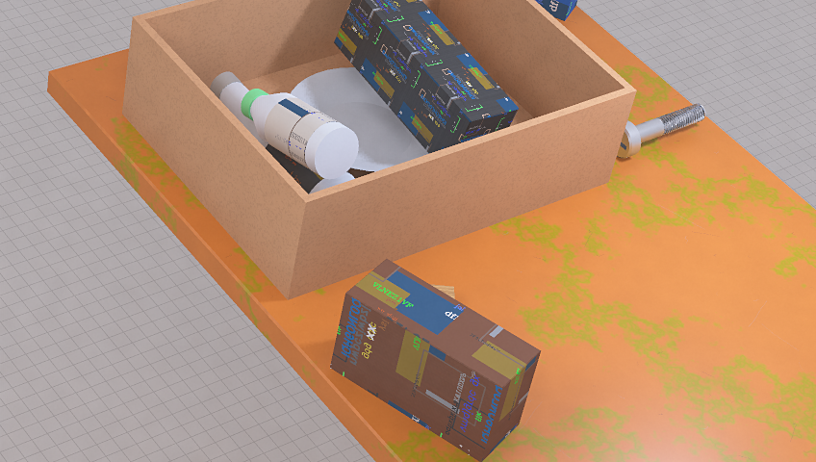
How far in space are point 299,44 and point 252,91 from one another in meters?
0.183

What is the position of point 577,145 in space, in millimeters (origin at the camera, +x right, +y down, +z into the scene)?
(168, -84, 2077)

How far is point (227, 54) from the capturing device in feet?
6.990

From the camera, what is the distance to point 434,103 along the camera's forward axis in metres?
2.075

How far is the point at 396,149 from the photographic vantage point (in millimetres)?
2125

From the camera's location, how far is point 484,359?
1.790m

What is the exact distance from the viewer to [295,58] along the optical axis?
219.9 centimetres

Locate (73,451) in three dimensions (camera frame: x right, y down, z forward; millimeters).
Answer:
(-444, 293, 2789)

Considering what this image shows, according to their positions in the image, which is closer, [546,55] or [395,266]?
[395,266]

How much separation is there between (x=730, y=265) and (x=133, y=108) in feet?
2.014

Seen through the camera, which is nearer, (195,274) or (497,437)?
(497,437)

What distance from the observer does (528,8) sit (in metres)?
2.166

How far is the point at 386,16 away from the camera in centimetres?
211.2

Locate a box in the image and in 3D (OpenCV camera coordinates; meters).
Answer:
[422,72], at (0.015, -0.157, 2.077)

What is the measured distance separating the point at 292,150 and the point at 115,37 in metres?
1.596

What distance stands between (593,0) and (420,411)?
81.99 inches

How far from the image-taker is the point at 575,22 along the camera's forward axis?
7.758 ft
